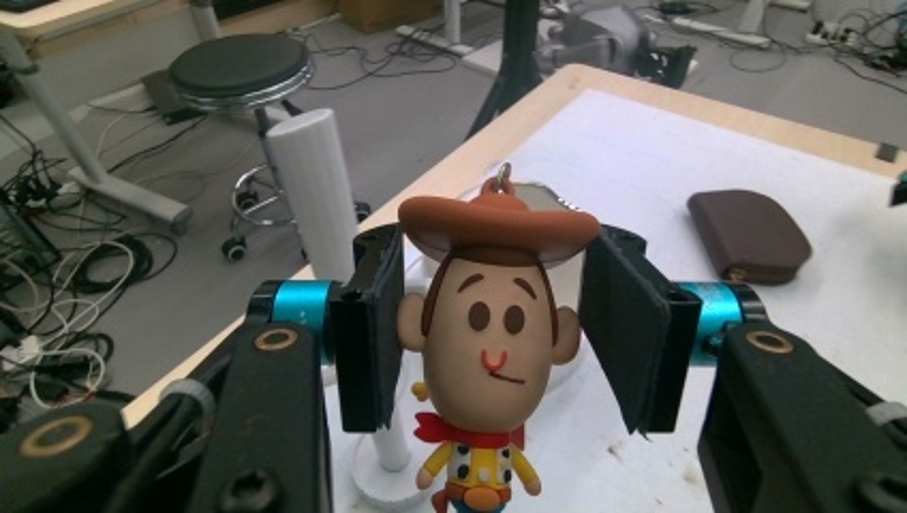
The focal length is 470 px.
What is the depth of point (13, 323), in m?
1.161
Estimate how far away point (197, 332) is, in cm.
115.1
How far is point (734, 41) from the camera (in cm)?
230.6
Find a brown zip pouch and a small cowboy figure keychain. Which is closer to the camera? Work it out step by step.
Brown zip pouch: at (751, 234), depth ~ 43.1 cm
Small cowboy figure keychain: at (488, 330), depth ~ 8.2 cm
Comparison: 8.2 < 43.1
Closer to the camera: small cowboy figure keychain
